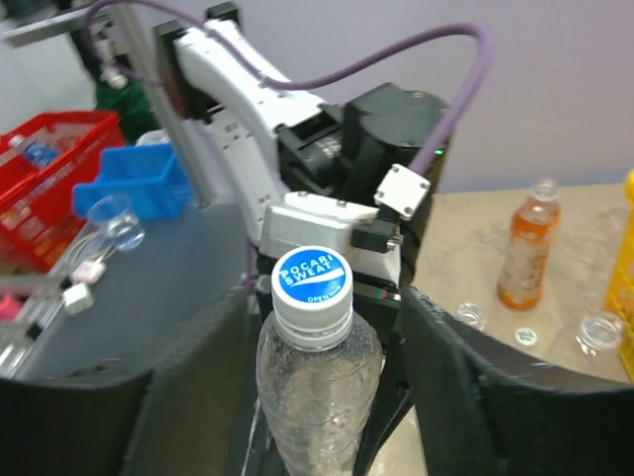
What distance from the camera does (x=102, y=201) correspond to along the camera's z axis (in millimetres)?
834

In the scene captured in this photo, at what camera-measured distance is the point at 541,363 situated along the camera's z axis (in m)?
0.075

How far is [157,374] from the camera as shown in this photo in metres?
0.070

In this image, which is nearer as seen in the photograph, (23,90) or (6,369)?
(6,369)

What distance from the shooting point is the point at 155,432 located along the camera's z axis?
6.6cm

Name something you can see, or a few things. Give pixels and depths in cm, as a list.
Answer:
- loose cap (526, 336): 56.0 cm
- orange drink bottle (526, 255): 52.0 cm

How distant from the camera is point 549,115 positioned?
2.358 ft

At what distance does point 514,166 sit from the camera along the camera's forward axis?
797 millimetres

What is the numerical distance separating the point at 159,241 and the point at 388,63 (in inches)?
22.98

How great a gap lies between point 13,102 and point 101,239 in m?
1.933

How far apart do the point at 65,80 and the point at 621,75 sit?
2826mm

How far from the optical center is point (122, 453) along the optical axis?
6.0 centimetres

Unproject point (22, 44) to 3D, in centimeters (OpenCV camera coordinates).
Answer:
(-66.6, -43.9, 91.7)

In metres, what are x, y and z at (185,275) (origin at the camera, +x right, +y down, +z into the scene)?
(-0.254, 0.074, 0.775)

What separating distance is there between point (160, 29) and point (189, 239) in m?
0.508

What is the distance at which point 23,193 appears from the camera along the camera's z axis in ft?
3.043

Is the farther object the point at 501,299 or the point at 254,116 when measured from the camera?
the point at 501,299

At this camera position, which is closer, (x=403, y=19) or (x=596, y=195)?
(x=403, y=19)
